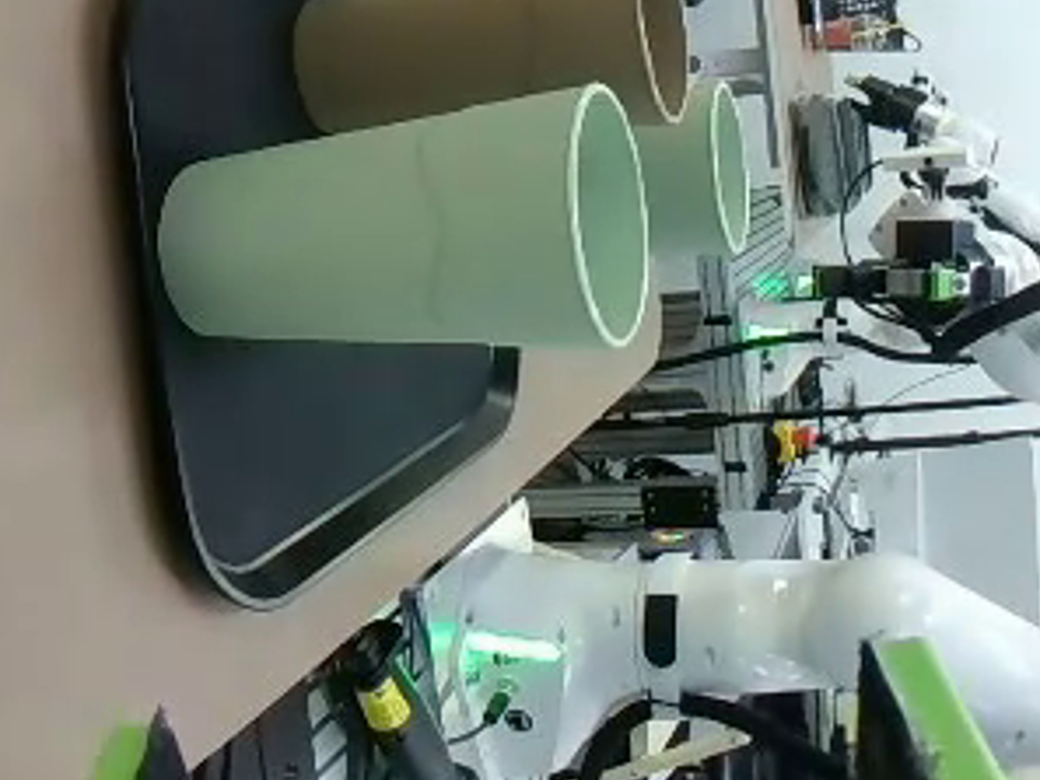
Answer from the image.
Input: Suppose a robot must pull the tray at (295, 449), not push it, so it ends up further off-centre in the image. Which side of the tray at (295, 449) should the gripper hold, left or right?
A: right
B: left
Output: B: left
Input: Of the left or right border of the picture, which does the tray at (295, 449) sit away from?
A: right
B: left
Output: A: right
